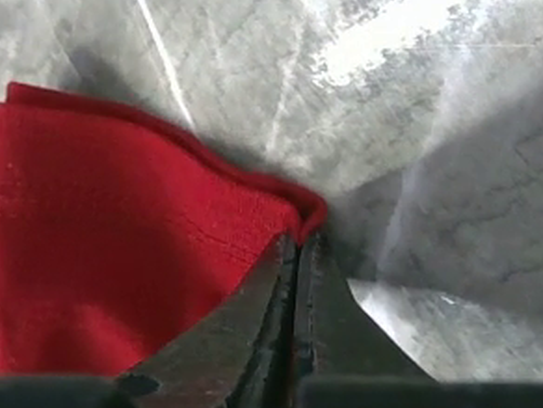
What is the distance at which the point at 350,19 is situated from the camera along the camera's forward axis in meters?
0.12

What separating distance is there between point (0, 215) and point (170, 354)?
94 mm

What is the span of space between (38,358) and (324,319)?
0.09 m

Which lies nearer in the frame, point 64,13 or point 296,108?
point 296,108

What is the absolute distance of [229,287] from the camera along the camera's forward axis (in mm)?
161

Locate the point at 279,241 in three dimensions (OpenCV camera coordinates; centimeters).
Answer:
(0.2, 0.7, 14.1)

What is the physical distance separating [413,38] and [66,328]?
10.0 cm

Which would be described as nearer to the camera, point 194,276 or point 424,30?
point 424,30

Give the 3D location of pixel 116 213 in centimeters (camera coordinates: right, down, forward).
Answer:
(-3.4, 0.2, 16.6)

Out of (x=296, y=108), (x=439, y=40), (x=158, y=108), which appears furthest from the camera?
(x=158, y=108)

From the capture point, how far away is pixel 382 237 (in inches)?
5.50

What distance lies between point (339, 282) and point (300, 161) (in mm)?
34

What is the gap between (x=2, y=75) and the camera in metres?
0.19

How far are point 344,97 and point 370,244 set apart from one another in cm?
3.0

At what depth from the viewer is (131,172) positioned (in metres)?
0.16

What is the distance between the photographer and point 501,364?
0.447ft

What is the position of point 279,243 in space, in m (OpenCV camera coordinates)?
(0.002, 0.007, 0.139)

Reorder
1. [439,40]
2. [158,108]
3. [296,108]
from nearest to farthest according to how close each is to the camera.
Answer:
[439,40] < [296,108] < [158,108]

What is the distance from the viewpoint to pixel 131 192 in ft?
0.54

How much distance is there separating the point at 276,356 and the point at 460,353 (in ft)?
0.21

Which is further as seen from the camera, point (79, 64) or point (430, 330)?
point (79, 64)

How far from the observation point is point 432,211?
0.13 metres

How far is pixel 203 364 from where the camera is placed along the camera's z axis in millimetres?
85
